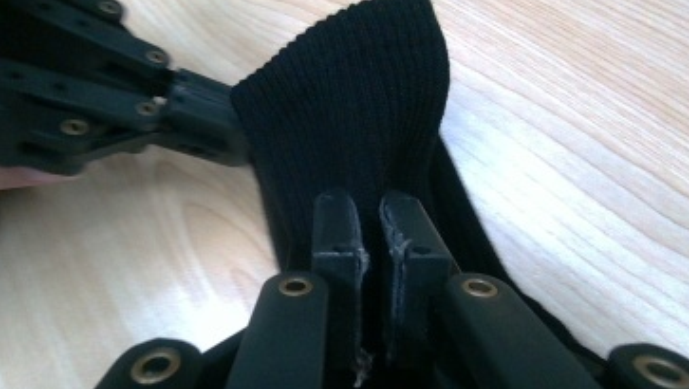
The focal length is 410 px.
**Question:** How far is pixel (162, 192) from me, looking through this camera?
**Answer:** approx. 17.7cm

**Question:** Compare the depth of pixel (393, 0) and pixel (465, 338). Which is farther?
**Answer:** pixel (393, 0)

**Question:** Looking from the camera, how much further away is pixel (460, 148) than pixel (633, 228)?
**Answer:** approx. 2.3cm

